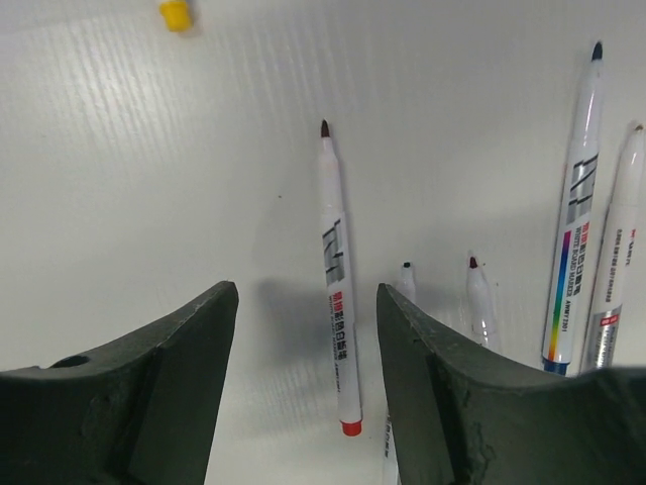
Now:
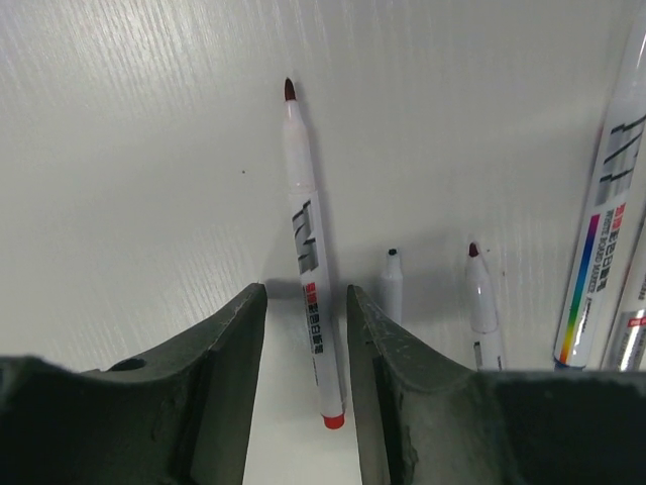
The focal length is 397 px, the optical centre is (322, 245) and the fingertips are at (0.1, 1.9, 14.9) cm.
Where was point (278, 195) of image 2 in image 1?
[310, 216]
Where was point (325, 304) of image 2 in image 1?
[350, 311]
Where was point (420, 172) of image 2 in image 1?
[428, 198]
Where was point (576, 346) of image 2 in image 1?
[561, 344]
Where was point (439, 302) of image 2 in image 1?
[445, 309]
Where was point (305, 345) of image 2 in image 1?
[328, 352]
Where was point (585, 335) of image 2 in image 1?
[568, 335]
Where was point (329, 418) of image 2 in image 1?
[348, 425]
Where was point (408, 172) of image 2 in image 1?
[418, 198]
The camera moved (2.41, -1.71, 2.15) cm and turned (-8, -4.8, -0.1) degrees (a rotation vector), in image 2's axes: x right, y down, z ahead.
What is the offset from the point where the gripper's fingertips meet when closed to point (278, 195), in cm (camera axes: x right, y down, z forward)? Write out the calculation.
Match in image 1: (310, 216)
Lens distortion: small
Without the rotation = (310, 216) rotated by (8, 4.8, 0.1) degrees = (344, 159)
Disparity in x = 344 - 278 = 66 px
Pixels from centre = 344 - 322 = 22 px
Depth = (focal length · move right - pixels from centre · move ahead) / disparity = (397 · 2.41 - 22 · 2.15) / 66 = (956.77 - 47.3) / 66 = 909.47 / 66 = 13.8 cm
Right of the camera = (x - centre x) · depth / focal length = (278 - 322) · 13.8 / 397 = -1.5 cm
Down from the camera = (y - centre y) · depth / focal length = (195 - 245) · 13.8 / 397 = -1.7 cm
Offset = (right, down, depth) - fingertips = (-1.5, -1.7, 13.8) - (0.1, 1.9, 14.9) = (-1.6, -3.6, -1.1) cm
Between the fingers? no
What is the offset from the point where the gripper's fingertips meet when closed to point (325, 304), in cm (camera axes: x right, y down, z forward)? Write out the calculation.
Match in image 1: (350, 311)
Lens distortion: small
Without the rotation = (350, 311) rotated by (8, 4.8, 0.1) degrees = (383, 255)
Disparity in x = 383 - 325 = 58 px
Pixels from centre = 383 - 322 = 61 px
Depth = (focal length · move right - pixels from centre · move ahead) / disparity = (397 · 2.41 - 61 · 2.15) / 58 = (956.77 - 131.15) / 58 = 825.62 / 58 = 14.2 cm
Right of the camera = (x - centre x) · depth / focal length = (325 - 322) · 14.2 / 397 = 0.1 cm
Down from the camera = (y - centre y) · depth / focal length = (304 - 245) · 14.2 / 397 = 2.1 cm
Offset = (right, down, depth) - fingertips = (0.1, 2.1, 14.2) - (0.1, 1.9, 14.9) = (0.0, 0.2, -0.7) cm
Between the fingers? yes
